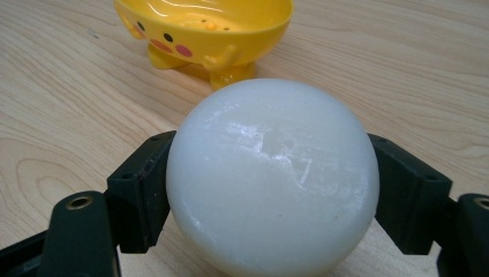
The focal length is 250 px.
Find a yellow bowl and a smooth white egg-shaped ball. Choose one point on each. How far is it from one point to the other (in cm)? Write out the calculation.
Yellow bowl: at (218, 34), depth ≈ 12.7 cm
Smooth white egg-shaped ball: at (272, 171), depth ≈ 6.8 cm
Offset in the image plane ≈ 6.5 cm
Depth offset = 12.7 − 6.8 = 5.9 cm
Total distance = √(offset in the image plane² + depth offset²) = √(6.5² + 5.9²) = 8.8 cm
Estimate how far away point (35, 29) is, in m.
0.23
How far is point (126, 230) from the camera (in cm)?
6.8
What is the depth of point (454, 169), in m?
0.14
